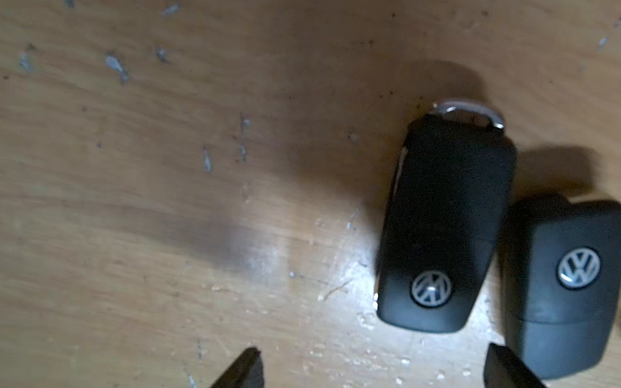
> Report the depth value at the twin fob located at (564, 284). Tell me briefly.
Around 3.3 inches.
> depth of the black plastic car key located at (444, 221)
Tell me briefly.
Its depth is about 3.2 inches.
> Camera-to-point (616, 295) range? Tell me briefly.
I'd say 3.2 inches.
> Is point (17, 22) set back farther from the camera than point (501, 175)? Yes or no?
yes
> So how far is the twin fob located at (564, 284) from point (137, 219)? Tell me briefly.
Somewhere around 5.4 inches.
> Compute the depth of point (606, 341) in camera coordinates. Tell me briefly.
Approximately 3.5 inches.
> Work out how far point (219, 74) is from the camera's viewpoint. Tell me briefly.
Point (219, 74) sits about 3.7 inches away.
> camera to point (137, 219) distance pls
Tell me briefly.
It's about 4.5 inches away.
